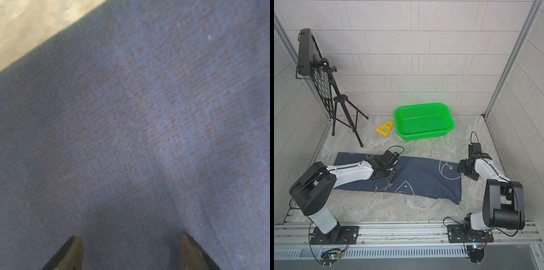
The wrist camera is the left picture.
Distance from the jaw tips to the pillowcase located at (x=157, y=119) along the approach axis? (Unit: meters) 0.021
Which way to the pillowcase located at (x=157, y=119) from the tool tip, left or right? right
